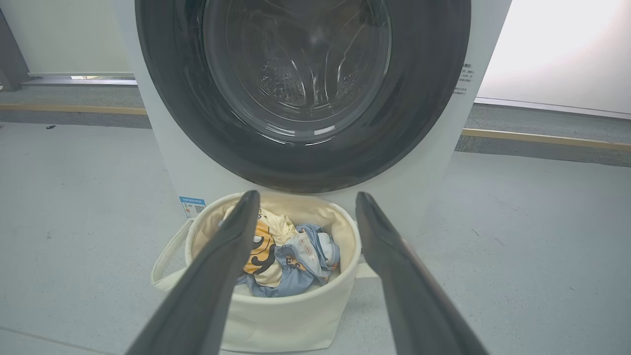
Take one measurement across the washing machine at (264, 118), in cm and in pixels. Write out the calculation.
Physical span ≈ 59.2 cm
Edges: (149, 118), (466, 118)
Apparent span = 466 − 149 = 317 px
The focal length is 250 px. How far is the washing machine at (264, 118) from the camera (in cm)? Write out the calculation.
Depth = focal length × physical span ÷ apparent span = 250 × 59.2 ÷ 317 = 46.7 cm
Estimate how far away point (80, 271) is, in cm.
58.9
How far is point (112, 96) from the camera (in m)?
1.303
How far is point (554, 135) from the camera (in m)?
1.079
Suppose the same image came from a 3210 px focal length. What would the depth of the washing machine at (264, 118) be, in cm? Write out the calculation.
Depth = focal length × physical span ÷ apparent span = 3210 × 59.2 ÷ 317 = 599.5 cm
